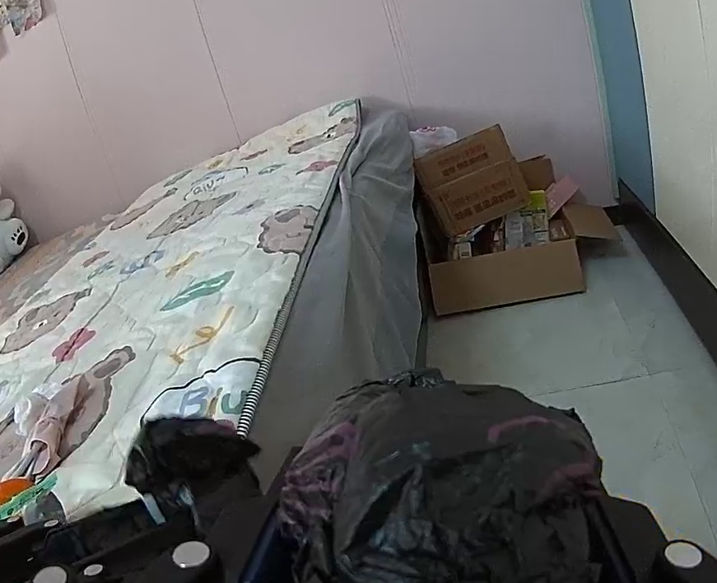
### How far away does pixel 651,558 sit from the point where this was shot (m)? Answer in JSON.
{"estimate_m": 0.067}

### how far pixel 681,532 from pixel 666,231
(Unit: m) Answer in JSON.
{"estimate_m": 0.786}

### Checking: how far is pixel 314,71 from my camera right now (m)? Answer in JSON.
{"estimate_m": 1.540}

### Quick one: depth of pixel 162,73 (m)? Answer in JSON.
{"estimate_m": 1.608}

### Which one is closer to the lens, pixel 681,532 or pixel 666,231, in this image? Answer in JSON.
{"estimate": "pixel 681,532"}

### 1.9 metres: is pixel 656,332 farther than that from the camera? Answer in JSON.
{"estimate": false}

